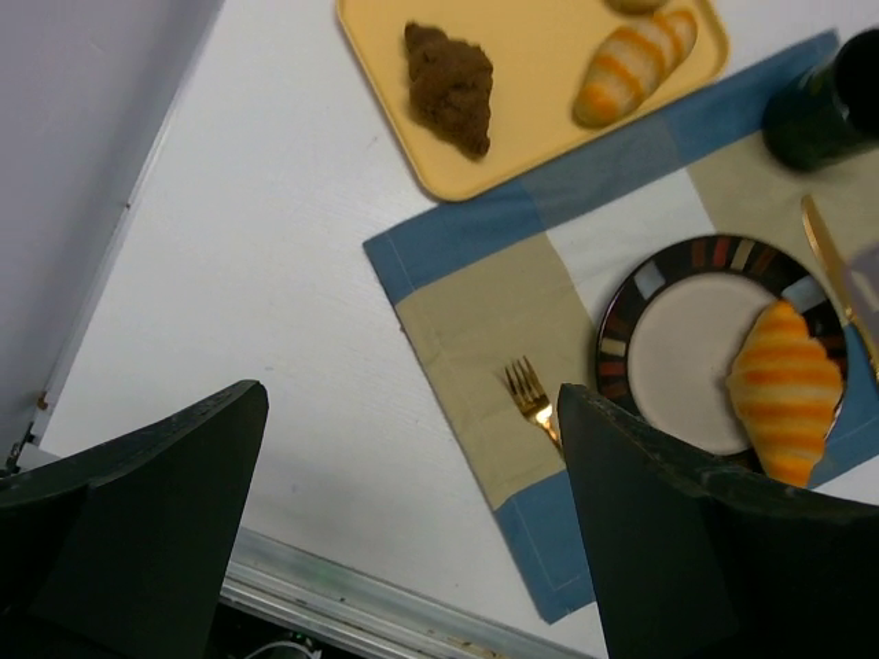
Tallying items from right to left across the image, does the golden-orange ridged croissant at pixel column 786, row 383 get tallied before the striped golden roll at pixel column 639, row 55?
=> Yes.
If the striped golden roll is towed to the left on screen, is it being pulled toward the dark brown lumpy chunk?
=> Yes.
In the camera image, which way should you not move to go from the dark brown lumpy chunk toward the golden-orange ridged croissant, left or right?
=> Left.
